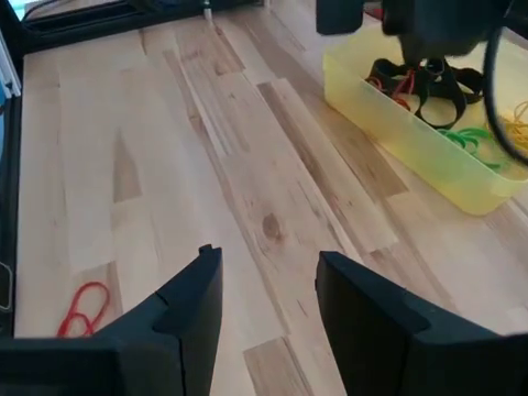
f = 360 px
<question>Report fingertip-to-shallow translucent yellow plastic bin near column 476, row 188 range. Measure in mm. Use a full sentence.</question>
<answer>Measured at the fingertips, my distance to the shallow translucent yellow plastic bin is 298 millimeters.</answer>
